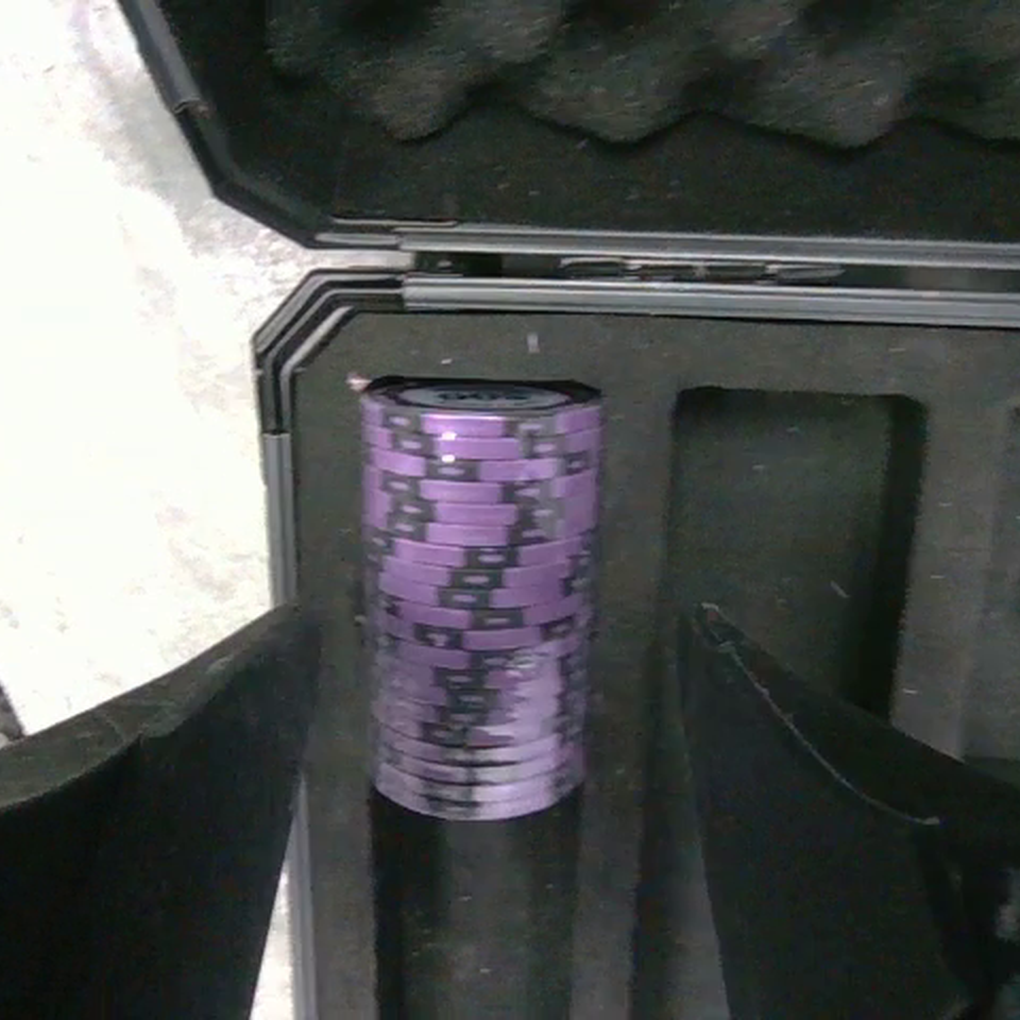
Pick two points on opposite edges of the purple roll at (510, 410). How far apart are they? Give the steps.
Real size ≈ 3.7 cm
Opposite edges: (364, 410), (600, 410)
Apparent size = 600 − 364 = 236 px
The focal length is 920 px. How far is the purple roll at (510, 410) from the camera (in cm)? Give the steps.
Distance from the camera = focal length × real size / apparent size = 920 × 3.7 / 236 = 14.4 cm
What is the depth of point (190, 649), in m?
0.228
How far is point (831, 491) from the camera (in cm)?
16.9
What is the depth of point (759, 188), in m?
0.136
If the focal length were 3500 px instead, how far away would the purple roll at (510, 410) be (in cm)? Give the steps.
Distance from the camera = focal length × real size / apparent size = 3500 × 3.7 / 236 = 54.9 cm
